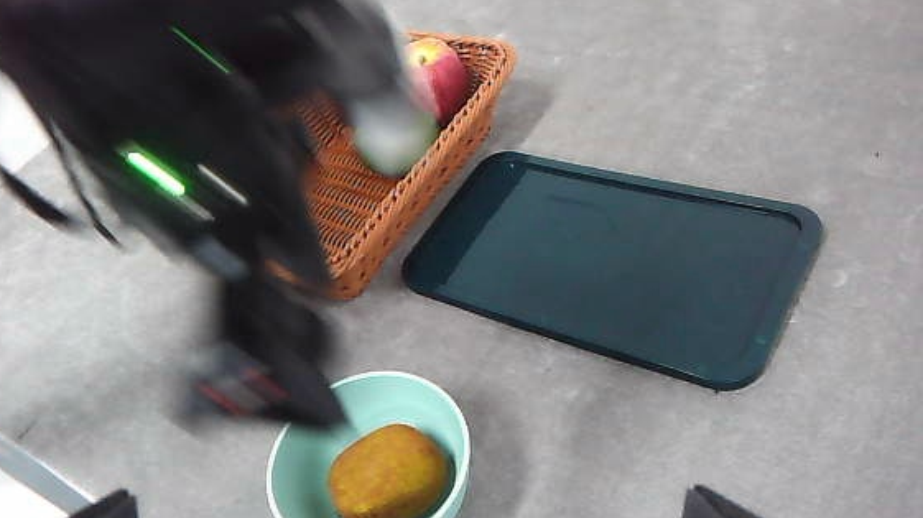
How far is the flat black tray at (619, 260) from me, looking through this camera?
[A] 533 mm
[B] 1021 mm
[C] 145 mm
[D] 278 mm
A
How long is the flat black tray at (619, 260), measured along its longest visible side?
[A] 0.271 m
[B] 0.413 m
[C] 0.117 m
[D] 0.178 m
A
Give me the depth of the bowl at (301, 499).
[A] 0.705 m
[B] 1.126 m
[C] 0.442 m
C
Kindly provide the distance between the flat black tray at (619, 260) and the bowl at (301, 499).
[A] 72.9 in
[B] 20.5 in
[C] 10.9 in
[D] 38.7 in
C
